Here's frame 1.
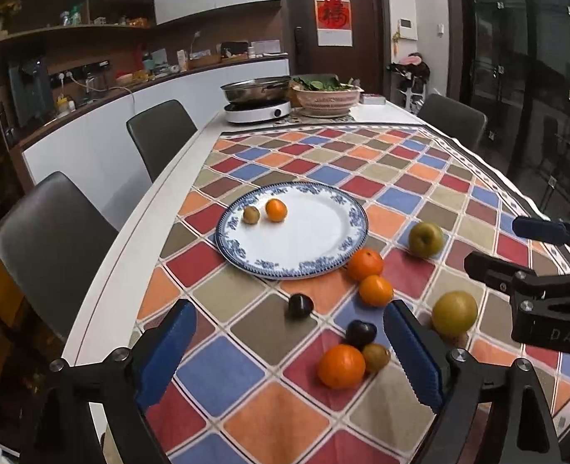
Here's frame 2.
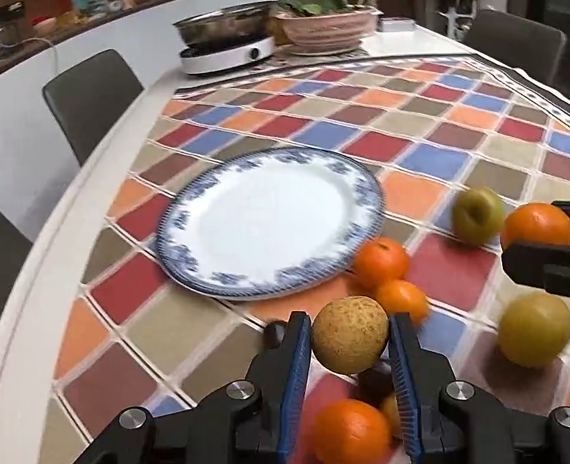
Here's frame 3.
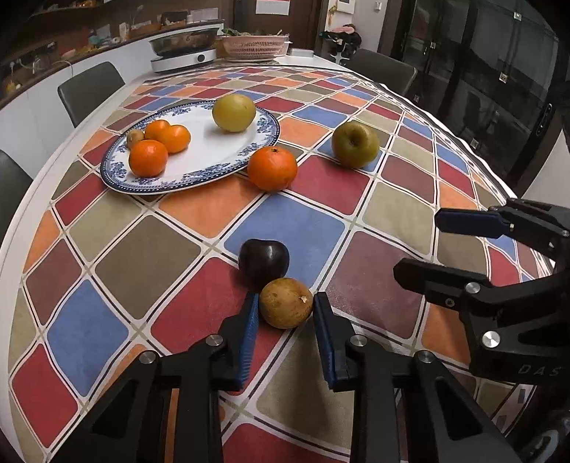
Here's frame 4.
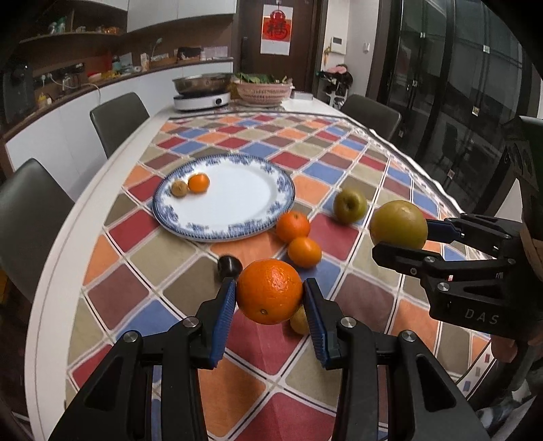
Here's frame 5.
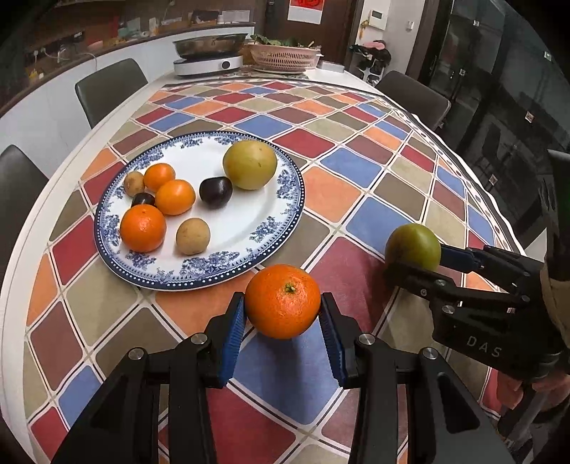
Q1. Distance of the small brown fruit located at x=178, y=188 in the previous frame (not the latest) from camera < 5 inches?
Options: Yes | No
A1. No

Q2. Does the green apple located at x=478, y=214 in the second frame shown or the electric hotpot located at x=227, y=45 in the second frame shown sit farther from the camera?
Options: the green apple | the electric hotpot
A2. the electric hotpot

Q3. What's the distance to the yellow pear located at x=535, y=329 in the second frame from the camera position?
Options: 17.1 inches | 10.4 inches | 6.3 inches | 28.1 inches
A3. 6.3 inches

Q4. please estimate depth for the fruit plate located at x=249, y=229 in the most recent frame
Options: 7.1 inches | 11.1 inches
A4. 7.1 inches

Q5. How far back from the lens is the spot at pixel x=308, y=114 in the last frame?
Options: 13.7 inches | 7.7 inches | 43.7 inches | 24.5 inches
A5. 13.7 inches

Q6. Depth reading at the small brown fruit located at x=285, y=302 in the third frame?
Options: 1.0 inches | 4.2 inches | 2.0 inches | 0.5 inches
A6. 4.2 inches

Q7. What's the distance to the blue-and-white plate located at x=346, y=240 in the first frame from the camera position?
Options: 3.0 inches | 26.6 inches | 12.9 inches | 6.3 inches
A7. 12.9 inches

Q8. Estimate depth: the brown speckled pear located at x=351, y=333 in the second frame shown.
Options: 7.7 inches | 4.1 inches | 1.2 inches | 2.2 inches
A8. 4.1 inches

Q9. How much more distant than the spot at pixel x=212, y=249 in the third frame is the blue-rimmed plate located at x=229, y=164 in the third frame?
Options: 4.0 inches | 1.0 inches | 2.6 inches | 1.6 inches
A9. 1.6 inches

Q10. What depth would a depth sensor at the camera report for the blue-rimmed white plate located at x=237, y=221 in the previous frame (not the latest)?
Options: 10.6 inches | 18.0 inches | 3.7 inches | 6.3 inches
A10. 10.6 inches

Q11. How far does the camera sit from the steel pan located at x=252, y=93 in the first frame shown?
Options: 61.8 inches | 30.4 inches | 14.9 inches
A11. 30.4 inches

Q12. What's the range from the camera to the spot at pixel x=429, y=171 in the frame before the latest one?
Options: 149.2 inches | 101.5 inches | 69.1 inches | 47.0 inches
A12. 47.0 inches

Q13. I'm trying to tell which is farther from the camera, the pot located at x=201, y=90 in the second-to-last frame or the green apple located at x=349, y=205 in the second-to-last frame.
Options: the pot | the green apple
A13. the pot

